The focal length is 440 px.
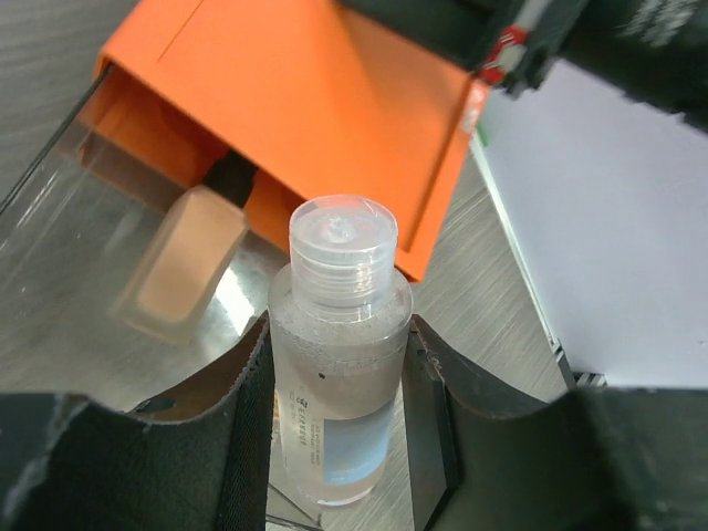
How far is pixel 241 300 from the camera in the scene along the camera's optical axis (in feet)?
1.040

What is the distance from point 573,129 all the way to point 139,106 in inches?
17.56

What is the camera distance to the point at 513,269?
1.708 ft

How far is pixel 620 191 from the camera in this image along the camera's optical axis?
0.482 m

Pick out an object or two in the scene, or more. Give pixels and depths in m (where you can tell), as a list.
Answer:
- orange drawer box (321,100): 0.195 m
- clear tube (341,355)
- peach bottle (184,266): 0.190 m

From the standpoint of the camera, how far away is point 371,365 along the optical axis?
0.125 meters

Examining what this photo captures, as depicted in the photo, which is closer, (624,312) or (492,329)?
(492,329)

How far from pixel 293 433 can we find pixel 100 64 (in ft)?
0.473

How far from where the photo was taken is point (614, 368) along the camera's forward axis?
0.611 m

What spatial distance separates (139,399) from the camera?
0.894 ft

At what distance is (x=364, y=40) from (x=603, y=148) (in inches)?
14.56

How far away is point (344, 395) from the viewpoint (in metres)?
0.129

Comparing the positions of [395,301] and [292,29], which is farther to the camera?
[292,29]

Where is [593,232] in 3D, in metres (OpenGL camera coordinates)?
(0.292, 0.043, -0.528)

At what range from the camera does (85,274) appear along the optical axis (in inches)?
10.25

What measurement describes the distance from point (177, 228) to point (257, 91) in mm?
68

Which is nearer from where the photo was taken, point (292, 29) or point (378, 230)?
point (378, 230)

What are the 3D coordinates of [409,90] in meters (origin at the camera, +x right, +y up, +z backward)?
(0.029, 0.094, -0.229)
